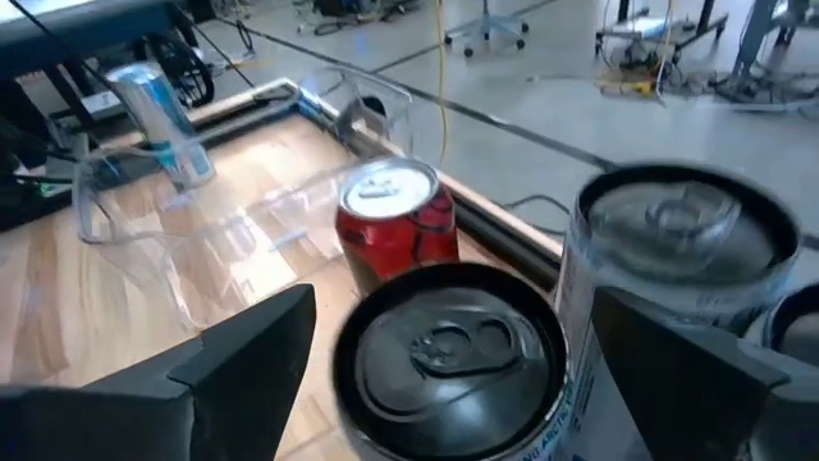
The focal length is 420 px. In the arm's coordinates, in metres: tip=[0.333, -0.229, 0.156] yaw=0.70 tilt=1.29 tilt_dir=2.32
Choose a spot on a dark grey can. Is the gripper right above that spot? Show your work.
Dark grey can: pixel (447, 352)
Where the gripper would land: (455, 304)
Offset right in the image ≈ -0.002 m
Offset up in the image ≈ -0.015 m
Image right, in the arm's axes = (cos(yaw), sin(yaw)) = (cos(0.70), sin(0.70)) = (0.765, 0.644)
Image up, in the arm's axes = (-sin(yaw), cos(yaw)) = (-0.644, 0.765)
Move = offset right * image right + offset up * image up = -0.002 * (0.765, 0.644) + (-0.015) * (-0.644, 0.765) = (0.008, -0.013) m
Goal = tip + move = (0.333, -0.229) + (0.008, -0.013) = (0.341, -0.242) m
Length of the move = sqrt(0.008^2 + (-0.013)^2) = 0.015 m
Lined up (within 0.02 m)? 0.015 < 0.02, so yes
